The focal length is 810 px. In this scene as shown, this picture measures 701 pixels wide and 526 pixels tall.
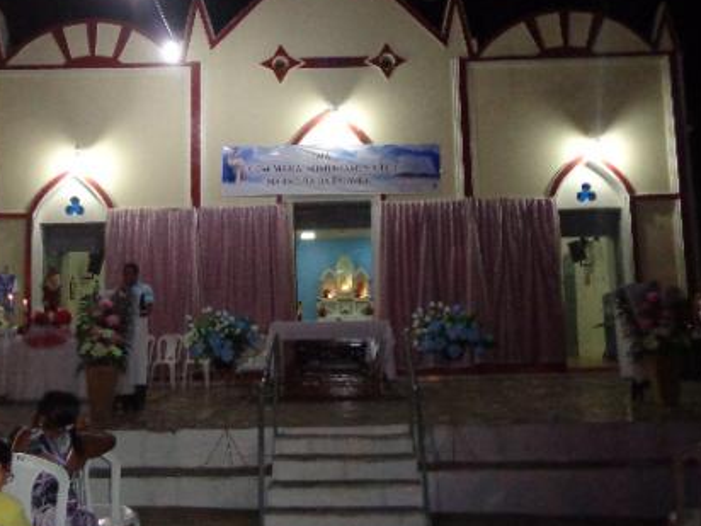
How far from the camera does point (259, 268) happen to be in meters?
11.3

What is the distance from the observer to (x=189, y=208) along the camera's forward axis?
11410mm

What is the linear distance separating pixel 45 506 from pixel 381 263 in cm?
800

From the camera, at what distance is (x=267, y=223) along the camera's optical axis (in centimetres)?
1137

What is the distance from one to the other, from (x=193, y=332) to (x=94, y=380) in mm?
2269

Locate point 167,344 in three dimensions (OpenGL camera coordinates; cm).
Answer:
(-240, -107, -1061)

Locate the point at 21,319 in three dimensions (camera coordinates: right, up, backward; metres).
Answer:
(-4.60, -0.78, -11.31)

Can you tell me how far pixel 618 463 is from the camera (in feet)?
20.4

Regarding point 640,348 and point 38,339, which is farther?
point 38,339

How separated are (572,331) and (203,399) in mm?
6847

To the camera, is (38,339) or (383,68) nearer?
(38,339)

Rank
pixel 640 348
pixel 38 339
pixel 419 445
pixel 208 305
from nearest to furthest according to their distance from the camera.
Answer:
pixel 419 445
pixel 640 348
pixel 38 339
pixel 208 305

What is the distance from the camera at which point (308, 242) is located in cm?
1410

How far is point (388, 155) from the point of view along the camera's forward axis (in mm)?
11482

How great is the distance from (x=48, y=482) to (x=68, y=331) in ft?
17.3

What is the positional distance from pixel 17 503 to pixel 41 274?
9.22 m

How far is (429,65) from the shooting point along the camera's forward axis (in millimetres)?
11723

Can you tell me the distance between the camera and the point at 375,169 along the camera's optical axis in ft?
37.6

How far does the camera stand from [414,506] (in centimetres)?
575

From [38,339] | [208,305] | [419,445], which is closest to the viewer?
[419,445]

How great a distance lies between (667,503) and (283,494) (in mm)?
2892

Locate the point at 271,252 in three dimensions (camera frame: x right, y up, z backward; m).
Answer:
(-1.11, 0.14, -11.31)
